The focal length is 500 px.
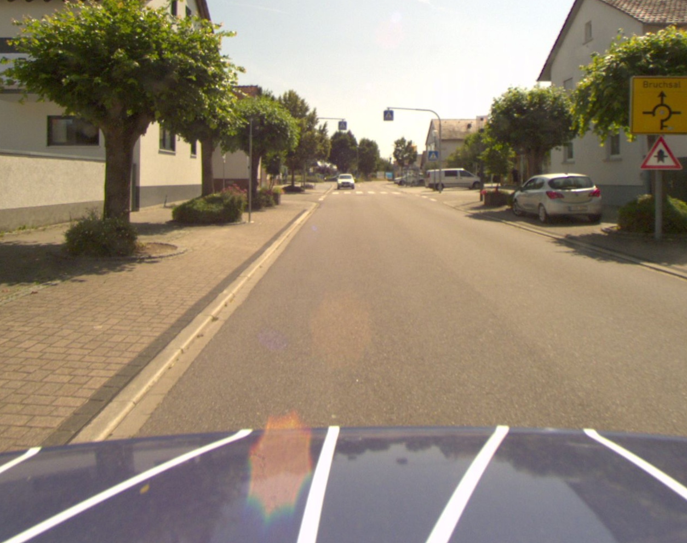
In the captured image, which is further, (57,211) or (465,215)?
(465,215)

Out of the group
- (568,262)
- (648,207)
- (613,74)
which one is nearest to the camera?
(568,262)

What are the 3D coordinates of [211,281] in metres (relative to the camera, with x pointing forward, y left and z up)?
(7.68, 2.01, -0.12)

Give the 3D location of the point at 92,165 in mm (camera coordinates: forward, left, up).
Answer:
(13971, 7269, 3055)

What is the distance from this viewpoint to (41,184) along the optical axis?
11.7m

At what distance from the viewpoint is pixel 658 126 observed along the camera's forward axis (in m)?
10.3

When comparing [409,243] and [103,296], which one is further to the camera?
[409,243]

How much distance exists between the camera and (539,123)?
17.6m

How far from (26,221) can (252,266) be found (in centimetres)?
623

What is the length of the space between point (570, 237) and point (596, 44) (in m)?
13.0

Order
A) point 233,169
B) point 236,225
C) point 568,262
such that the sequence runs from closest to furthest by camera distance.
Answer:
point 568,262, point 236,225, point 233,169

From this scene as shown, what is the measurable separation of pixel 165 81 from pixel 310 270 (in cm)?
419

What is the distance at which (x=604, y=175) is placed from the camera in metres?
20.8

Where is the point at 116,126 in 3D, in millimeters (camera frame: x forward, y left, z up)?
(8666, 4127, 2629)

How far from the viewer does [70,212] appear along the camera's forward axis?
13.2m

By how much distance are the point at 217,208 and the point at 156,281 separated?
6.72m

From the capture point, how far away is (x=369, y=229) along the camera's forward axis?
1374cm

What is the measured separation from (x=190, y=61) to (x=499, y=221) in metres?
11.7

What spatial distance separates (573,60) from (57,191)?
22.4 metres

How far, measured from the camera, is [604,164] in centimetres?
2070

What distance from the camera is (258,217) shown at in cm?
1772

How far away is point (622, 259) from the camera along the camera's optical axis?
31.3ft
